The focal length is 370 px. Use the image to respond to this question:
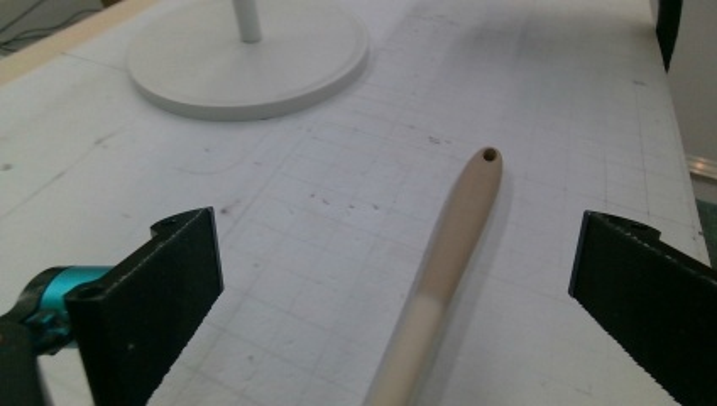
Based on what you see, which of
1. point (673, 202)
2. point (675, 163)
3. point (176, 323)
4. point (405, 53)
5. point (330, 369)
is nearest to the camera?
point (176, 323)

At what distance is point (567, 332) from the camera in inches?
6.74

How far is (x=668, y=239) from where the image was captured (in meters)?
0.206

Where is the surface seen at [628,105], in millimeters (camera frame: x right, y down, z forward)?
(212, -77, 287)

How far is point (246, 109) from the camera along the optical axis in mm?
263

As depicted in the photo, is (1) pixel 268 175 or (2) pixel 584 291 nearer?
(2) pixel 584 291

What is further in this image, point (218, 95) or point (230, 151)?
point (218, 95)

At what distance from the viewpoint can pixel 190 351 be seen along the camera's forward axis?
16.4 cm

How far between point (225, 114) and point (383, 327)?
0.187m

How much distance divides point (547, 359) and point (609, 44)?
0.330 meters

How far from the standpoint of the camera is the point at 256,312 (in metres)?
0.176

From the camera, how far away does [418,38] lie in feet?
1.155

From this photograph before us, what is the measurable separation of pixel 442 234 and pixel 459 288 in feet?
0.095

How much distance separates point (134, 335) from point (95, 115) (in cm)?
27.8

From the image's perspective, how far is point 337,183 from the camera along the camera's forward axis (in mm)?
230

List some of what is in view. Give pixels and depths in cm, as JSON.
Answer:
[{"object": "handle", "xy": [440, 273], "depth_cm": 18.0}]

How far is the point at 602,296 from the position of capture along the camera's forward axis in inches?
3.34

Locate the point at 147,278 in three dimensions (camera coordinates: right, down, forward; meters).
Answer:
(-0.038, 0.014, 0.066)
